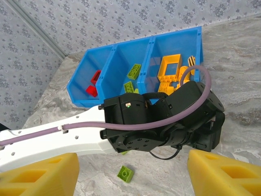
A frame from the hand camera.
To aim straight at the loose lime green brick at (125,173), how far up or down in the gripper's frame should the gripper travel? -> Looking through the wrist camera, the vertical separation between the gripper's forward line and the loose lime green brick at (125,173) is 0.291 metres down.
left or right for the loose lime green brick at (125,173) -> To bring the tool in line with the loose lime green brick at (125,173), nudge it left.
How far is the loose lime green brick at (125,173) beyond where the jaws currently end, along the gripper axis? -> In the gripper's forward direction, the gap from the tips to the loose lime green brick at (125,173) measures 0.228 metres.
